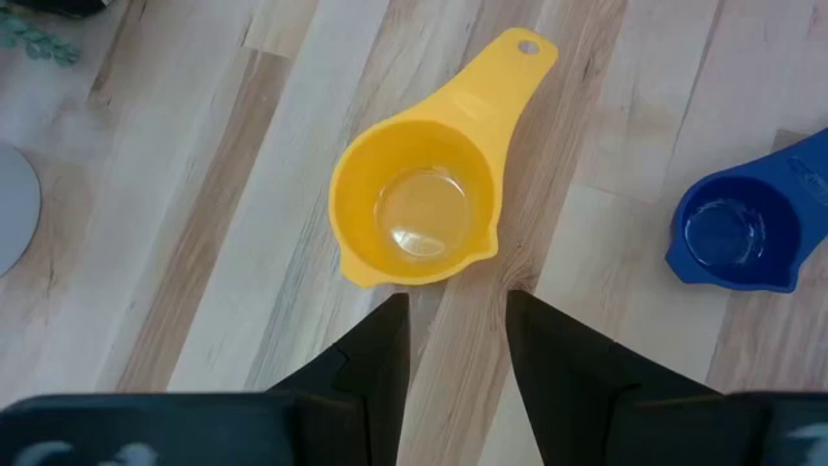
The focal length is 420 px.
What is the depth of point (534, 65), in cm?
19.5
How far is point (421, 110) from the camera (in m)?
0.190
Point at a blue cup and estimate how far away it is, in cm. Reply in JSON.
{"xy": [752, 212], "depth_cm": 19.6}
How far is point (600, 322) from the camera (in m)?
0.209
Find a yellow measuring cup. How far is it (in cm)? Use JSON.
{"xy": [415, 199], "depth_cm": 22.7}
